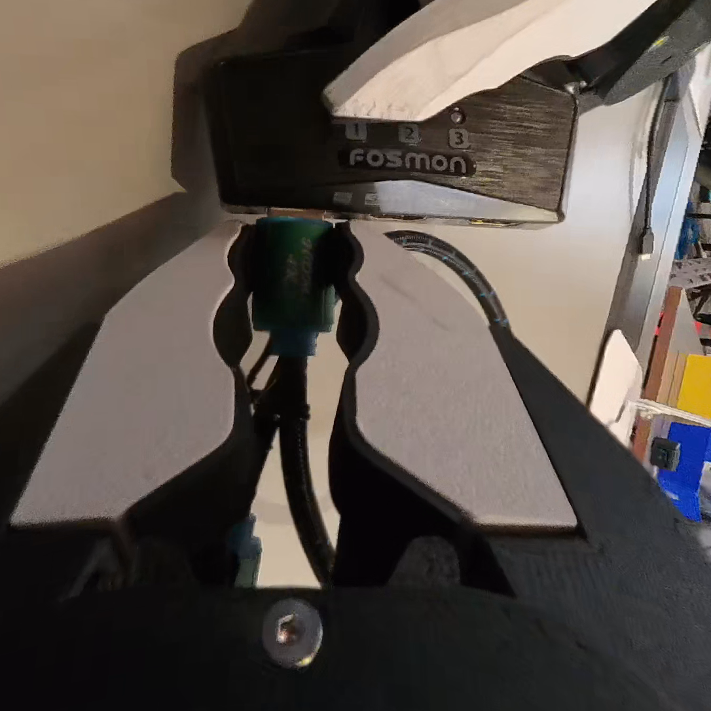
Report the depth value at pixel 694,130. 610 millimetres
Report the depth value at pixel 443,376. 87 millimetres
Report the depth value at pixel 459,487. 73 millimetres
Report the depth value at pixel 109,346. 87 millimetres
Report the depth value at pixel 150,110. 120 millimetres
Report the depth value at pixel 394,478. 72 millimetres
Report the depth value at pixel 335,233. 121 millimetres
